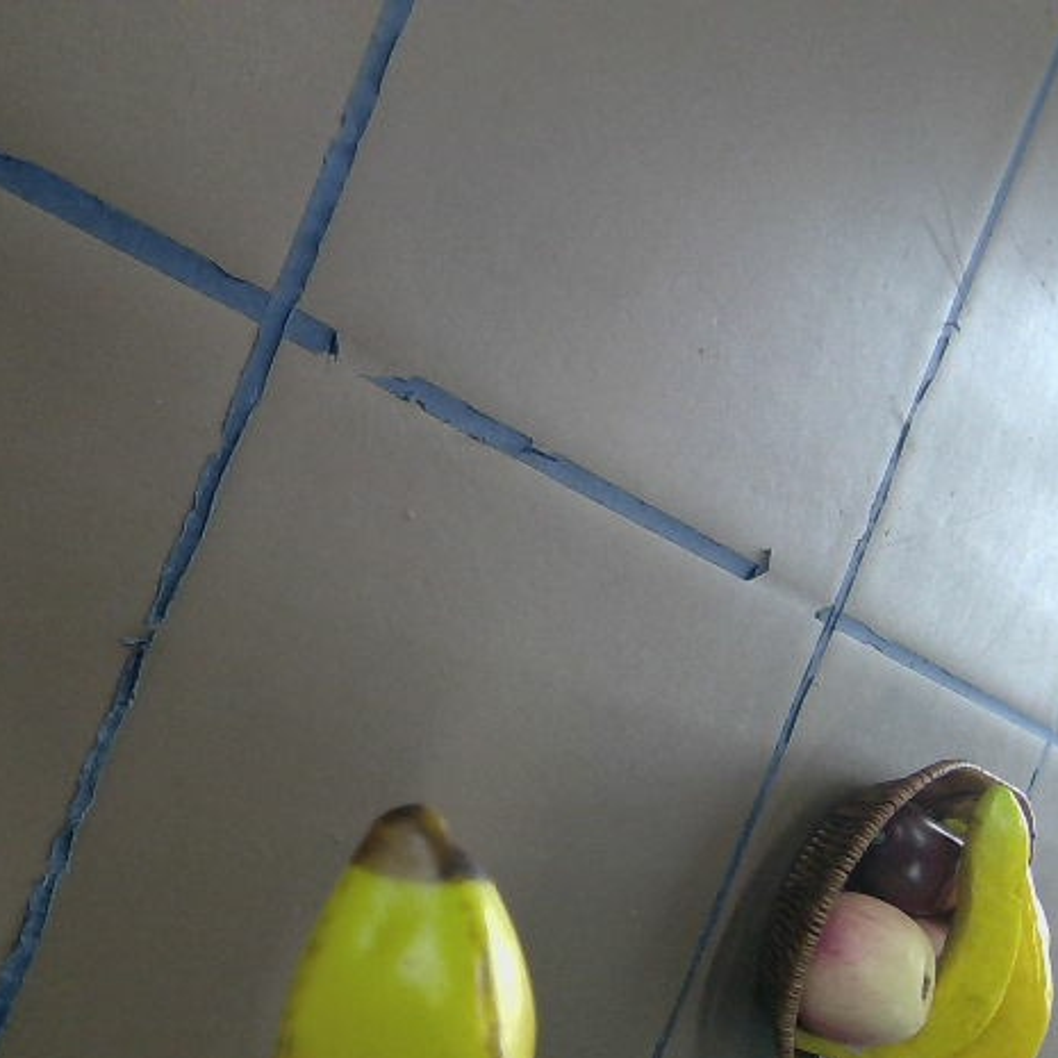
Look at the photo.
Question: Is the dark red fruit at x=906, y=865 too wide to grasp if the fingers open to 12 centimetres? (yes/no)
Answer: No

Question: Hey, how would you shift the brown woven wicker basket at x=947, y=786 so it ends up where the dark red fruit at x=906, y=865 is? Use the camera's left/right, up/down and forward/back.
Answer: 4.0 centimetres left, 3.8 centimetres down, 3.3 centimetres back

